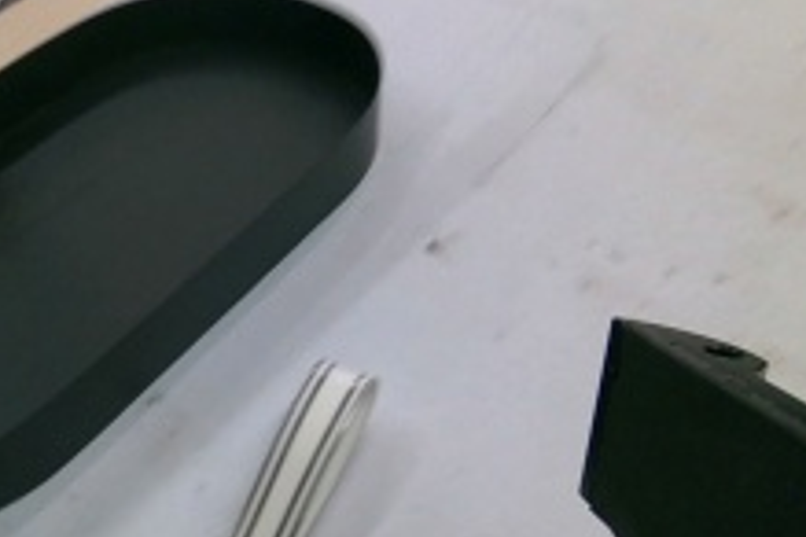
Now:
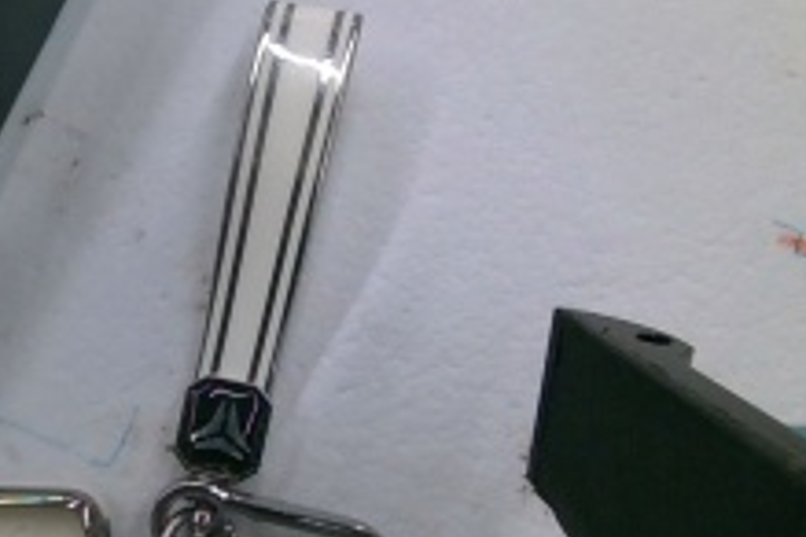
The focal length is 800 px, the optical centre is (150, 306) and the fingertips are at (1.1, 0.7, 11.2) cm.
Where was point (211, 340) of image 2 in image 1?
out of view
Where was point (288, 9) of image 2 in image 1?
[330, 366]
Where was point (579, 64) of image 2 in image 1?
[529, 453]
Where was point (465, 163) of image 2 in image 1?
[437, 497]
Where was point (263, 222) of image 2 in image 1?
[280, 489]
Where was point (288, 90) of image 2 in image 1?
[317, 409]
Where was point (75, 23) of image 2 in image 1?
[200, 352]
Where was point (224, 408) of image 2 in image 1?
out of view
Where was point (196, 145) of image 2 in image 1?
[255, 441]
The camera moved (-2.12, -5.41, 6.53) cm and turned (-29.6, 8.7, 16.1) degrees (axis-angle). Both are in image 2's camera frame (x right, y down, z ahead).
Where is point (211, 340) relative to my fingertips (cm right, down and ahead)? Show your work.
In image 1: out of view, so can't triangulate
Depth by eye ≈ 14.9 cm
Right of the camera = (x − centre x) × depth ÷ focal length = (211 − 150) × 14.9 ÷ 800 = 1.1 cm
Down from the camera = (y − centre y) × depth ÷ focal length = (340 − 306) × 14.9 ÷ 800 = 0.6 cm
From the fingertips = (right, down, depth) − fingertips = (1.1, 0.6, 14.9) − (1.1, 0.7, 11.2) = (0.0, -0.1, 3.7) cm
Between the fingers? no
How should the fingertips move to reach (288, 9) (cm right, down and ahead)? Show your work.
In image 1: (330, 366)
Lens distortion: small
With the camera's turn undone = (330, 366) rotated by (29.6, -8.7, -16.1) degrees = (166, -106)
Parallax in x = 166 − 288 = -122 px
Pixels from centre = 166 − 150 = 16 px
Depth = (focal length × move right − pixels from centre × move ahead) ÷ parallax = (800 × (-2.12) − 16 × 6.53) ÷ (-122) = (-1696 − 104.48) ÷ (-122) = -1800.48 ÷ (-122) = 14.8 cm
Right of the camera = (x − centre x) × depth ÷ focal length = (288 − 150) × 14.8 ÷ 800 = 2.6 cm
Down from the camera = (y − centre y) × depth ÷ focal length = (9 − 306) × 14.8 ÷ 800 = -5.5 cm
From the fingertips = (right, down, depth) − fingertips = (2.6, -5.5, 14.8) − (1.1, 0.7, 11.2) = (1.5, -6.2, 3.6) cm
Between the fingers? no
